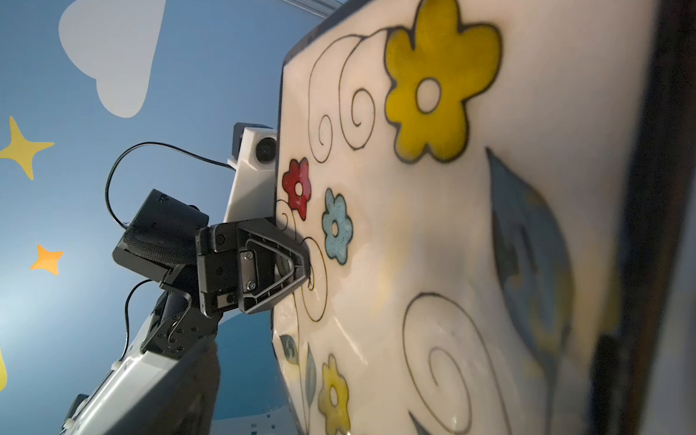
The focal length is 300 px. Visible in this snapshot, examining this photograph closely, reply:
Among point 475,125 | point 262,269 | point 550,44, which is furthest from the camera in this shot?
point 262,269

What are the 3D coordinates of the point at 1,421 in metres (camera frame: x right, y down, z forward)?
(-0.717, 0.389, 0.664)

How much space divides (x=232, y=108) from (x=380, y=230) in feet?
2.175

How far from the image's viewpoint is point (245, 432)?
0.486 metres

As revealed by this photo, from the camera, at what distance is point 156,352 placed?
0.328m

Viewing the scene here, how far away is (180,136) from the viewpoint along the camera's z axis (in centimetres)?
65.1

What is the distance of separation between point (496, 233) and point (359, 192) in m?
0.068

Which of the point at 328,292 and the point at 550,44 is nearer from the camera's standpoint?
the point at 550,44

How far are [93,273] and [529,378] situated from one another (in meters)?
0.832

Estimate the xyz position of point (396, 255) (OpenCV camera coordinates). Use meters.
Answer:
(0.019, 0.013, 0.121)

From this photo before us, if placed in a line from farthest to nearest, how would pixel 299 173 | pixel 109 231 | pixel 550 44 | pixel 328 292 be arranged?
1. pixel 109 231
2. pixel 299 173
3. pixel 328 292
4. pixel 550 44

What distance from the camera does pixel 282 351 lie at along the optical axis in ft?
0.766

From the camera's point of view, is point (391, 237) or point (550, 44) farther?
point (391, 237)

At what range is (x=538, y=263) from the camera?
0.240ft

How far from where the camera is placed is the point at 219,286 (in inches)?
9.31

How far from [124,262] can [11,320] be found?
61.2cm

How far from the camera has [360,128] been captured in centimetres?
13.1

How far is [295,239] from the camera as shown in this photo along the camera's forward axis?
0.213 meters

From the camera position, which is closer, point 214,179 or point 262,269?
point 262,269

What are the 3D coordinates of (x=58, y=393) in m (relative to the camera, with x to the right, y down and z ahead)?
(-0.627, 0.352, 0.691)

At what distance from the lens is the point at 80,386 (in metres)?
0.700

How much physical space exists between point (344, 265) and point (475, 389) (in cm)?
7.7

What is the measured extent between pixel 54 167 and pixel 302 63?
2.275ft
